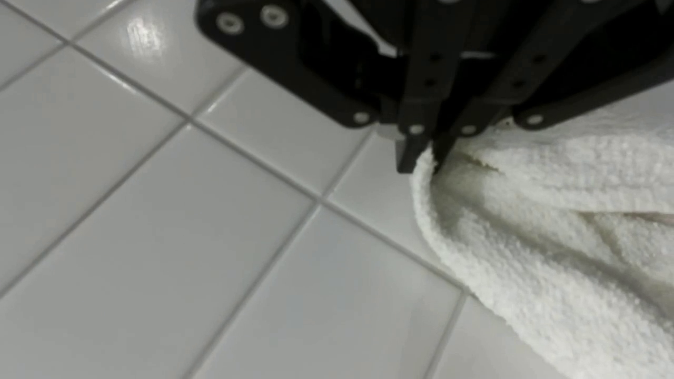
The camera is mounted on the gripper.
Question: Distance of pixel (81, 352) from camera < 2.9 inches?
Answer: Nope

